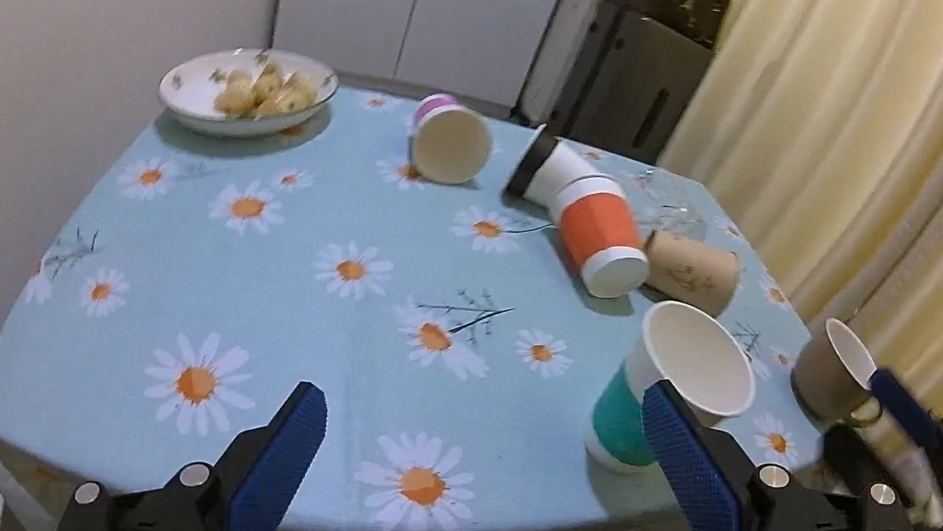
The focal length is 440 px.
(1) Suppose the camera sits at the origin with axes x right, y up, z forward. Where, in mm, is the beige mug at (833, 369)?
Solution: (332, -94, 309)
